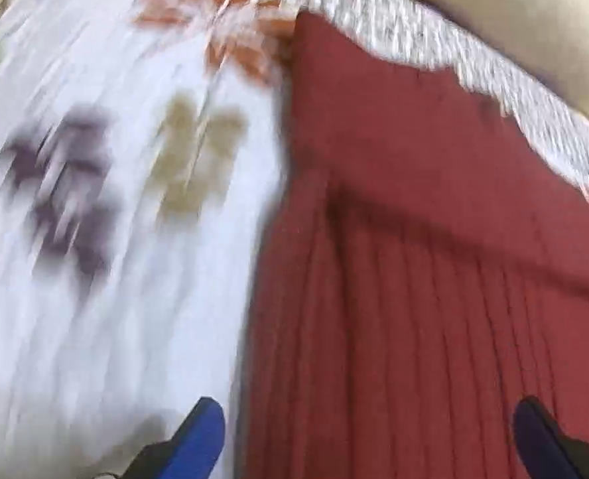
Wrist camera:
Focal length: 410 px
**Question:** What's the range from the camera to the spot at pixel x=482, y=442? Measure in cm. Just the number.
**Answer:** 18.4

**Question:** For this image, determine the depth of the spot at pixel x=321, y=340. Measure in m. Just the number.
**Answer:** 0.173

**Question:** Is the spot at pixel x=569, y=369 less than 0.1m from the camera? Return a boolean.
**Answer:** False

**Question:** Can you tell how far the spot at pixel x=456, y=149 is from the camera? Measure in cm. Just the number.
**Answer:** 31.4

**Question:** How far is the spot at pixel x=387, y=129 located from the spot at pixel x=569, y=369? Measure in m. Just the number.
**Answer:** 0.232

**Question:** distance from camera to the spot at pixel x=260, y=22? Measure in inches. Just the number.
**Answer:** 11.7

